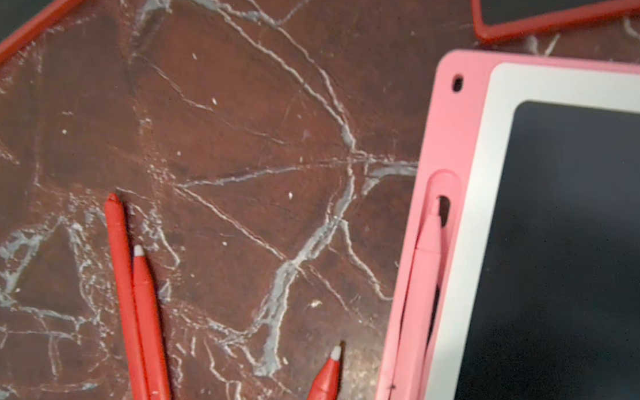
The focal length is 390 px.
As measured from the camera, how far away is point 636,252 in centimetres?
8.9

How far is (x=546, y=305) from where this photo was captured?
0.097 meters

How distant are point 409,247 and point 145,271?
10.7 centimetres

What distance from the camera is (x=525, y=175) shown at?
10.2 centimetres

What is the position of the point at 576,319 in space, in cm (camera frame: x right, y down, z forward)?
(7.0, 3.0, 9.4)

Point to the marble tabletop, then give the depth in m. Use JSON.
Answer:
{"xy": [227, 145], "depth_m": 0.151}

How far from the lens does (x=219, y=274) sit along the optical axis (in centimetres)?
15.1

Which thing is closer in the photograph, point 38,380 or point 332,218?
point 332,218

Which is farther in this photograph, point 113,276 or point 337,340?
point 113,276

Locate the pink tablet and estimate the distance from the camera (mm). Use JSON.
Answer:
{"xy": [442, 115], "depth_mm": 113}

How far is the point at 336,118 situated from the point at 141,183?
86 millimetres

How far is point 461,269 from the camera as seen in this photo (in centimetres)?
10.8

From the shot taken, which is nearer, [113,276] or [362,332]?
[362,332]

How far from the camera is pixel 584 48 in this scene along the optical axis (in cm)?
10.1

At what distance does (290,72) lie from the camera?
14.1 centimetres

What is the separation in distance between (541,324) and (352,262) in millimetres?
60

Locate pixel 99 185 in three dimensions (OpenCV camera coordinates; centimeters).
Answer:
(-8.9, -0.4, 17.8)

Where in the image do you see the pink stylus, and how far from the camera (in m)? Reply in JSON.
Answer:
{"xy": [421, 312], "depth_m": 0.110}

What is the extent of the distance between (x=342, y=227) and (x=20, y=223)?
15.7cm

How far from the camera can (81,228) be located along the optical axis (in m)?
0.183
